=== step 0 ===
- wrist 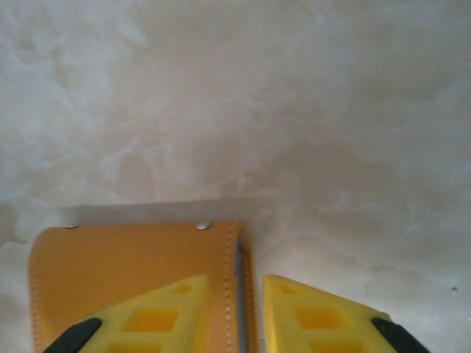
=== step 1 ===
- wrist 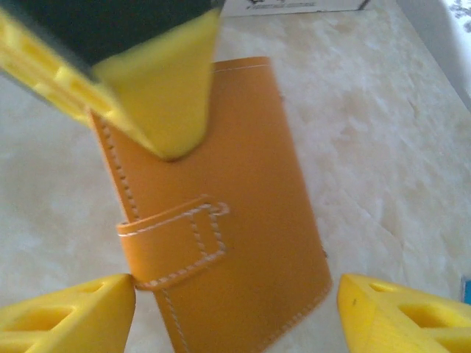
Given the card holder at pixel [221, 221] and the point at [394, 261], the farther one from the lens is the point at [394, 261].
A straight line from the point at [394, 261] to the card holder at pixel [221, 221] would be 8.9 inches long.
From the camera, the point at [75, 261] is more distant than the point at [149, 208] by 3.3 inches.
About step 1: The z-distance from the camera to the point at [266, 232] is 4.2 inches.
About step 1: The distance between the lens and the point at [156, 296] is 3.4 inches.
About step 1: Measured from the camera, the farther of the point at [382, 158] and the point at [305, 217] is the point at [382, 158].
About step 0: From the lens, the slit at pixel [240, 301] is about 4.6 inches away.
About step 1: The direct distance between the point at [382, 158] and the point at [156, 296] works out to 11.1 inches.
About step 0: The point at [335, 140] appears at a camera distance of 4.5 inches.
